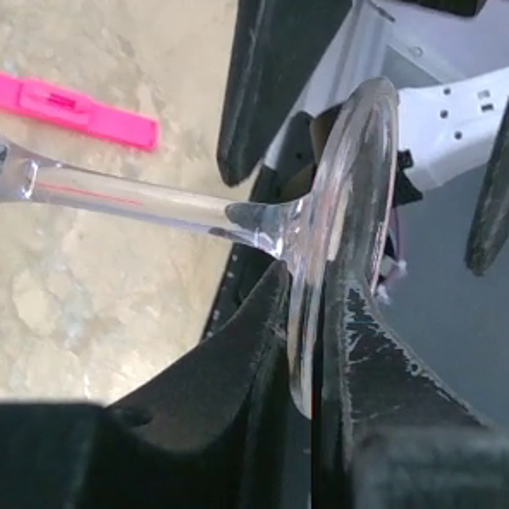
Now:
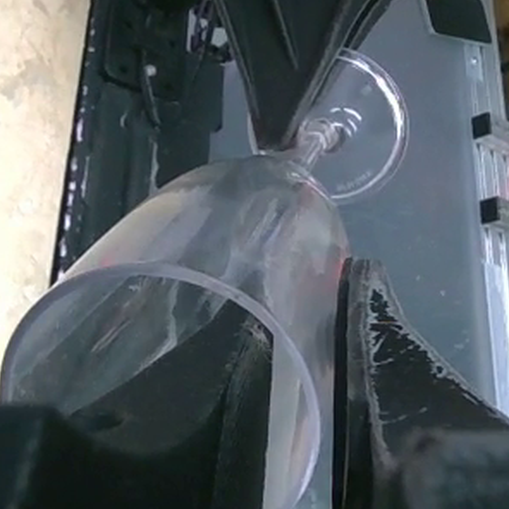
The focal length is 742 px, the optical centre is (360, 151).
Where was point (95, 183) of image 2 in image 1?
hidden
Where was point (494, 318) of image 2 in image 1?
out of view
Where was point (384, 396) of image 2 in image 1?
on the gripper
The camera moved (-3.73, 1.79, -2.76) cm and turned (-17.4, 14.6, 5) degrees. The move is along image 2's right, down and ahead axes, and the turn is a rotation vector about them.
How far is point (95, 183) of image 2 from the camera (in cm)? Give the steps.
Same point in image 1: hidden, so can't triangulate
Estimated depth ~ 52.9 cm
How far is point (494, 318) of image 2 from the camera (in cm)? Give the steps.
Same point in image 1: out of view, so can't triangulate
Estimated depth ~ 84.5 cm
